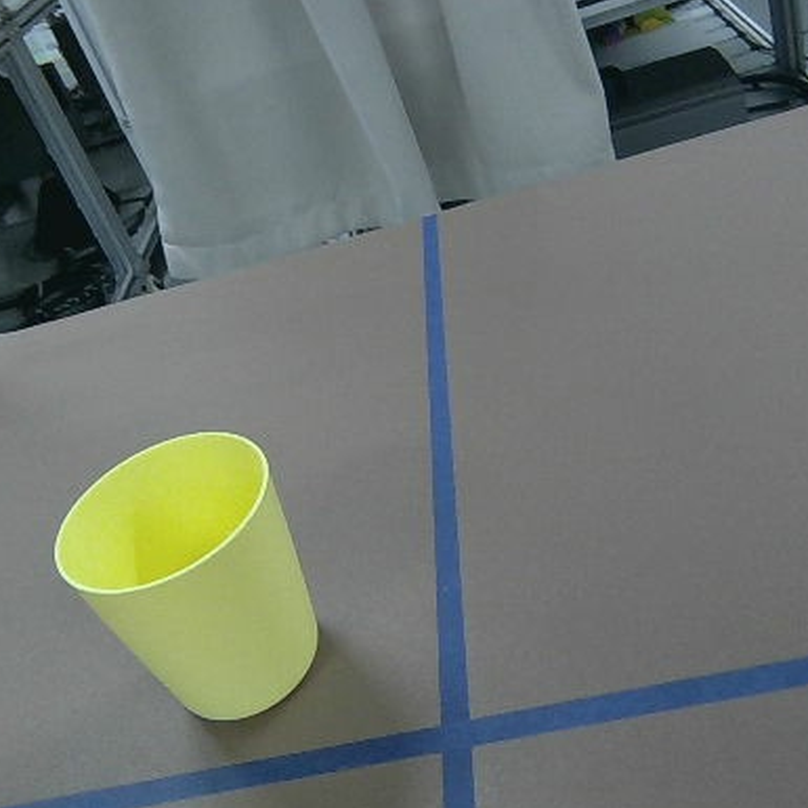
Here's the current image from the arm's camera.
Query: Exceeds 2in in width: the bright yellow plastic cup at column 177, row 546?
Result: yes
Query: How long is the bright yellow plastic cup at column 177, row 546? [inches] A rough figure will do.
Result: 4in
